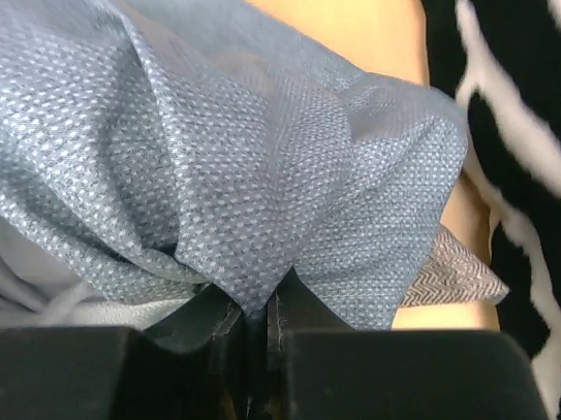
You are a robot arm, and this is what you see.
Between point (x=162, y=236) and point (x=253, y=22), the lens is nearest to point (x=162, y=236).
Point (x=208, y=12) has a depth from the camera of 0.234 m.
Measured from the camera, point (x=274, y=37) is 0.230 m away.
